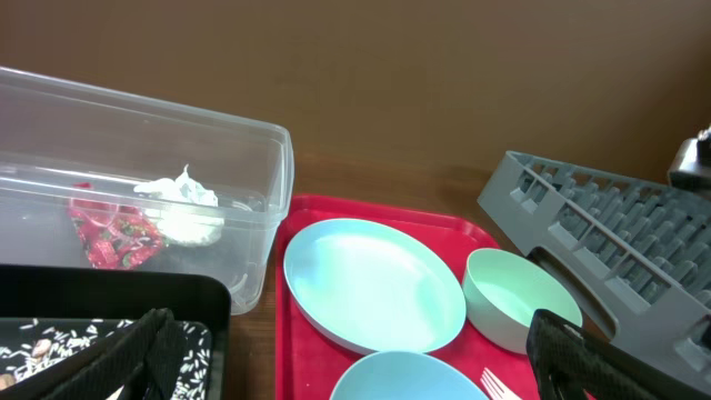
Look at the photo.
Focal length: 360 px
Need depth of the pale blue bowl at (391, 376) from the camera. I need it in inches. Number only. -> 9.9
Find the gripper displacement, left-right and up-down in the camera view, that aligns it with the pale blue bowl at (391, 376). I need it in inches. Number only. Count right and down as positive. -> 1.0, 5.9
Report fingertip-to-plate at (373, 287) range. I need it in inches. Number only. -> 11.0
